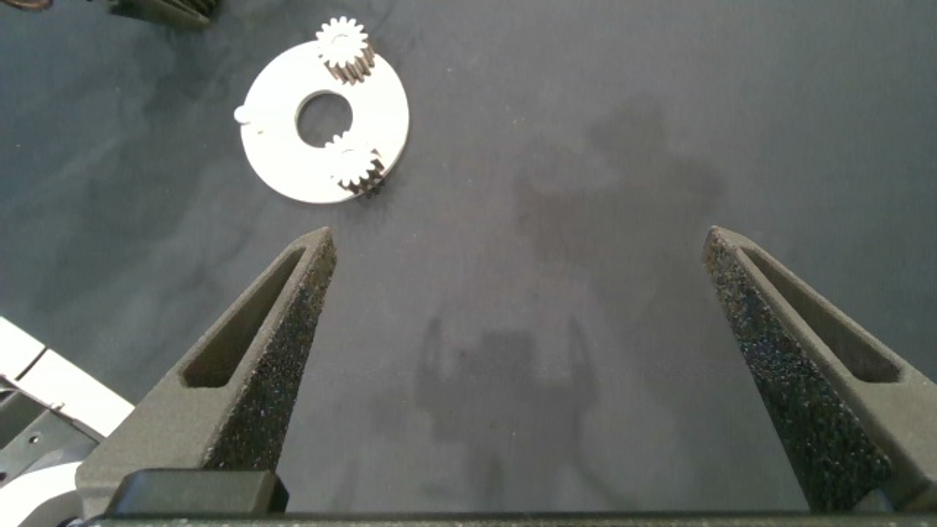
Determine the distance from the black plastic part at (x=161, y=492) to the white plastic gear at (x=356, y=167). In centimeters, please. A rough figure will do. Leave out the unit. 33
